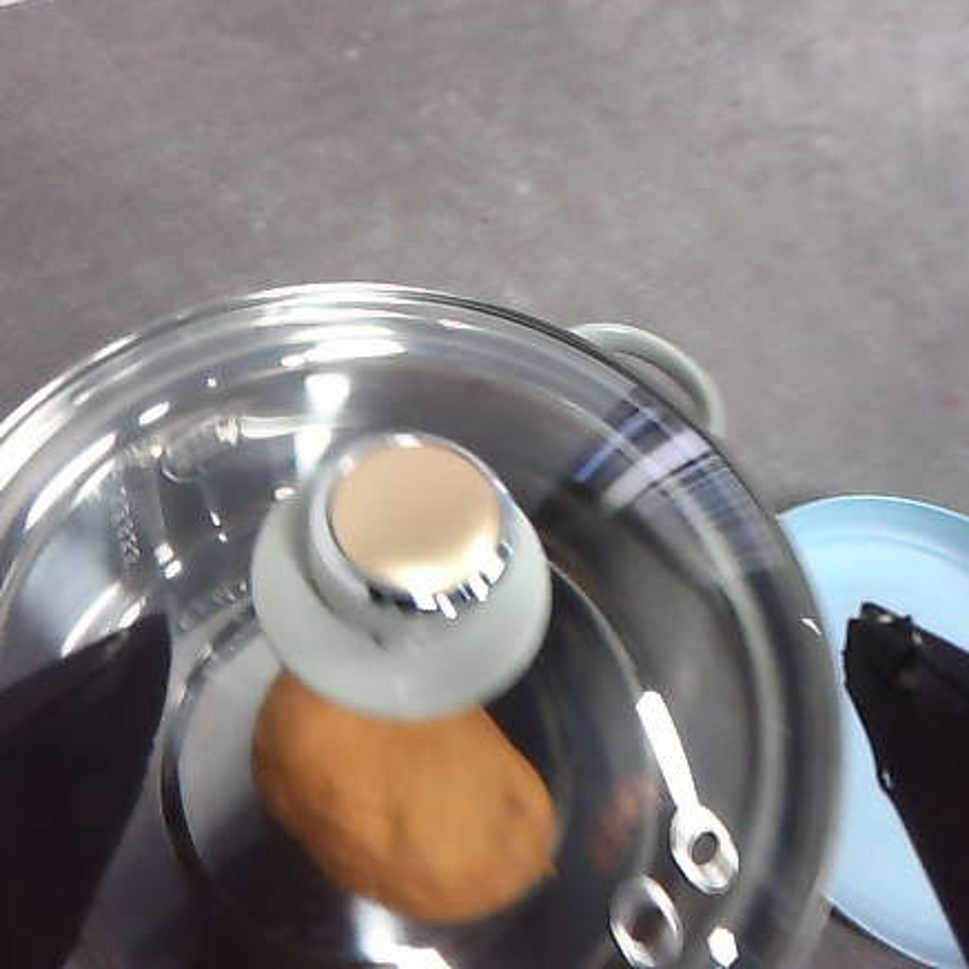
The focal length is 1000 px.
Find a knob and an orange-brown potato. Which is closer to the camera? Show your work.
Knob: at (406, 570), depth ≈ 21.9 cm
Orange-brown potato: at (406, 810), depth ≈ 27.7 cm
Comparison: 21.9 < 27.7
Closer to the camera: knob
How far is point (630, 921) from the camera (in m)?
0.280
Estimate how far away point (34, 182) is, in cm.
53.6
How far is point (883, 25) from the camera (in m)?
0.798
